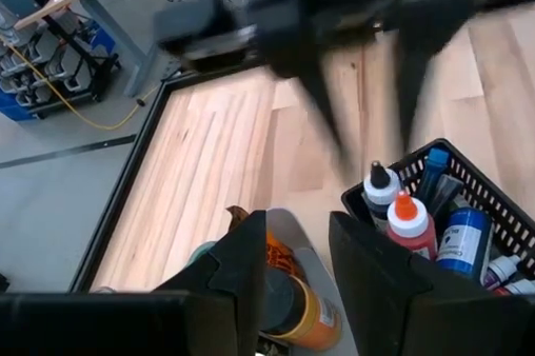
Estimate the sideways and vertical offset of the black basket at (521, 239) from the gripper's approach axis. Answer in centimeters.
It's 18.9 cm right and 8.7 cm down.
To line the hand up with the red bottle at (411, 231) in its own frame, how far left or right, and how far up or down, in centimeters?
It's 9.2 cm right and 6.9 cm down.
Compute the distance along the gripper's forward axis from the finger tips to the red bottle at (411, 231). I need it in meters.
Approximately 0.117 m.
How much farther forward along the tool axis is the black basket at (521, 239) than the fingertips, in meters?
0.135 m along the approach axis.
